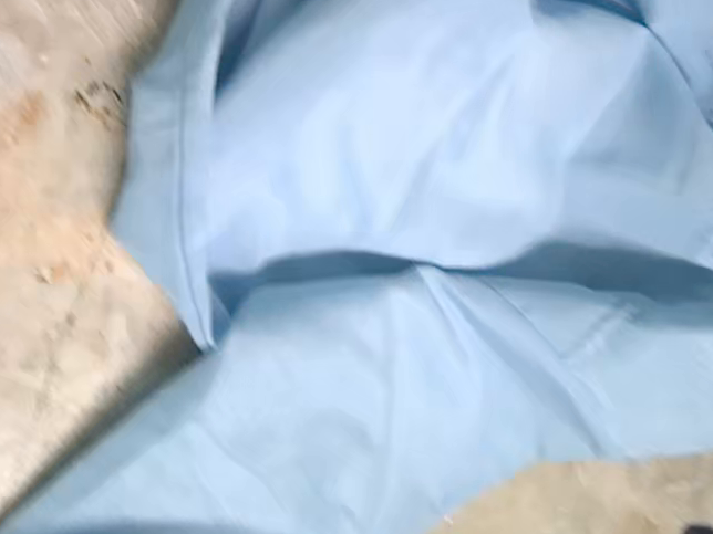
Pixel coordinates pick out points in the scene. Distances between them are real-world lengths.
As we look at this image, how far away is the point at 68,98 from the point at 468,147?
0.624 feet

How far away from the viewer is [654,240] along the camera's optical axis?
1.351 feet

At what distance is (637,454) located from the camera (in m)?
0.410

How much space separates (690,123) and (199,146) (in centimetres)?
26.1

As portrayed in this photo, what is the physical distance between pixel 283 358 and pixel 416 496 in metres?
0.108

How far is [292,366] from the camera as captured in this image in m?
0.328

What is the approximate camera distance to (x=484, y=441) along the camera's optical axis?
16.27 inches

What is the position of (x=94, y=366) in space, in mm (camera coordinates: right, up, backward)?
(-109, -36, -313)

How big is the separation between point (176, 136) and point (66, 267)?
6.8 cm

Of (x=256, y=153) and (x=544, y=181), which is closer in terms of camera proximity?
(x=256, y=153)

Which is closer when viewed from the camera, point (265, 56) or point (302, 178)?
point (265, 56)

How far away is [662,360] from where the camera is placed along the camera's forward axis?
387 mm

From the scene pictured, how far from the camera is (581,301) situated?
1.279ft

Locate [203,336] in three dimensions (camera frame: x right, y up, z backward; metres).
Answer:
(-0.063, -0.025, -0.309)

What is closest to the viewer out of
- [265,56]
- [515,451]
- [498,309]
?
[265,56]

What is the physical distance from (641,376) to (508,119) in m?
0.135

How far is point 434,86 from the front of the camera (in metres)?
0.341

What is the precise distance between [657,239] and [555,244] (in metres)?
0.053

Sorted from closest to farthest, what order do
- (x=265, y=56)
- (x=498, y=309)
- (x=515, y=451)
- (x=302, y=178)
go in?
(x=265, y=56)
(x=302, y=178)
(x=498, y=309)
(x=515, y=451)

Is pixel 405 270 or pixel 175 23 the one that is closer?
pixel 175 23

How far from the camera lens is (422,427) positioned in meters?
0.378

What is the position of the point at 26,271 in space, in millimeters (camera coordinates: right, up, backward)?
(-132, 0, -295)

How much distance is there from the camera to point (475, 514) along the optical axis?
435mm
